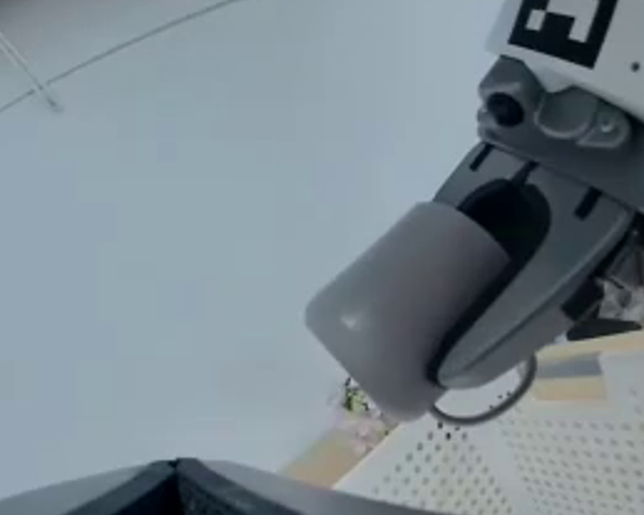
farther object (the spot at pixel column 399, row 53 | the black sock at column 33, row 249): not in view
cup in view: YES
